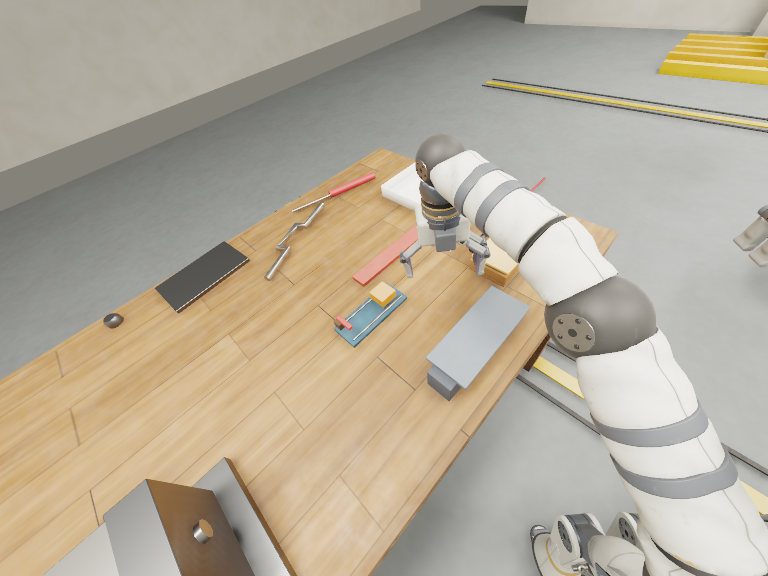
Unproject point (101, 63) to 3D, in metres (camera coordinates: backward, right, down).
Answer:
(-4.235, -4.012, -3.188)

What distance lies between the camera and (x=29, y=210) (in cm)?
326.0

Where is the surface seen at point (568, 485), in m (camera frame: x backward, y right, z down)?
(-1.195, 0.740, 0.792)

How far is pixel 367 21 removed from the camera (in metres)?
6.66

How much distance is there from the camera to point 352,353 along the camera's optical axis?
28.90 inches

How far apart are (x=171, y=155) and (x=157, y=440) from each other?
13.906 ft

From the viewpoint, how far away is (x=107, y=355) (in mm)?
823

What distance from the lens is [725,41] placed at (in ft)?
11.08

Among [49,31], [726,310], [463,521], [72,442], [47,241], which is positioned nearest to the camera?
[72,442]

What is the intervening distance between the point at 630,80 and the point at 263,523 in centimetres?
509.6

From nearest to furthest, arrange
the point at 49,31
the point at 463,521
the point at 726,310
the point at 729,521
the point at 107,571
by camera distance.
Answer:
the point at 729,521, the point at 107,571, the point at 463,521, the point at 726,310, the point at 49,31

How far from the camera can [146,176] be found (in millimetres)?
3434

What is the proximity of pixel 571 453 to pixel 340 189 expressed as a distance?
57.21 inches

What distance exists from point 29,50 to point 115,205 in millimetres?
2812

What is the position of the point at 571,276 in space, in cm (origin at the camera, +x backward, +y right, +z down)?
(-27.6, 17.4, -1.1)

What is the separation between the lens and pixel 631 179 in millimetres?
2339

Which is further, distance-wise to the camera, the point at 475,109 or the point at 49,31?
the point at 49,31

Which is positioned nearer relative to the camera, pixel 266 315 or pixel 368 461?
pixel 368 461

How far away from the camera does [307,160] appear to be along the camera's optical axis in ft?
10.49

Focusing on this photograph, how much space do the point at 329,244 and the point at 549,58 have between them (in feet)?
16.88

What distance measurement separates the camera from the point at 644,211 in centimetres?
210.3

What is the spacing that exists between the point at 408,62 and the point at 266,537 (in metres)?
6.07

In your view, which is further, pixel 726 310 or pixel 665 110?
pixel 665 110
